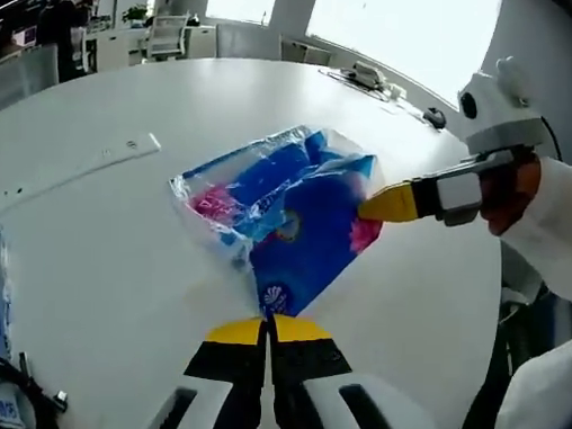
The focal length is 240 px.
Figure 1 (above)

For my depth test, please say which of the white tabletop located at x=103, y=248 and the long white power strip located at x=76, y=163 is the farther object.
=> The long white power strip.
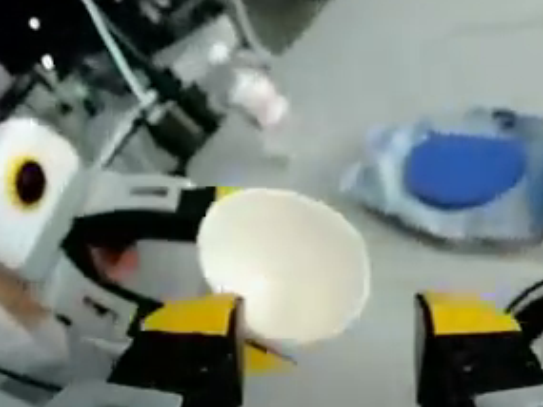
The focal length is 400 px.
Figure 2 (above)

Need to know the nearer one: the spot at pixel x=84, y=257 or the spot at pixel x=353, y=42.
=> The spot at pixel x=84, y=257.
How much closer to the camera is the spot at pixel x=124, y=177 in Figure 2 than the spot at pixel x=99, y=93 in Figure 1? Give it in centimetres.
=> 17.3cm.
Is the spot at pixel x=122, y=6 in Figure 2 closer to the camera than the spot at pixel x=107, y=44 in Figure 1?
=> No.
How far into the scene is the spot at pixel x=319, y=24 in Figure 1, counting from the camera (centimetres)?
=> 192.8cm.
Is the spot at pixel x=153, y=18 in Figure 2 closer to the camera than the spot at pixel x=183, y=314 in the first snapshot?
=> No.
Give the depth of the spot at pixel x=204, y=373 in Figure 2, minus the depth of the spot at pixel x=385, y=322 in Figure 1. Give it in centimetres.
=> -13.9cm.
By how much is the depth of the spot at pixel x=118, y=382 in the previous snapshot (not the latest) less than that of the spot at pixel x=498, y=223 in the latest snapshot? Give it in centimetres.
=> 13.6cm.
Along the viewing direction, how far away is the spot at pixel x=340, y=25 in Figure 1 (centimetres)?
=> 179.7cm.
